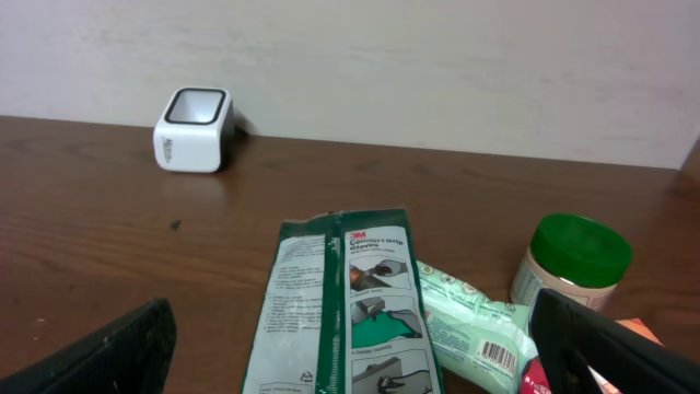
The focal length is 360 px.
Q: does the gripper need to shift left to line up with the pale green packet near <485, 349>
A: no
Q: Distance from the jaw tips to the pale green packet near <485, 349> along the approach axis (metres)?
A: 0.114 m
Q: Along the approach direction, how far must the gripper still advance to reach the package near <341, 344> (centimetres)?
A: 11.4 cm
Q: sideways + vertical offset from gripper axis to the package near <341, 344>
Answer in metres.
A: 0.004 m left, 0.131 m down
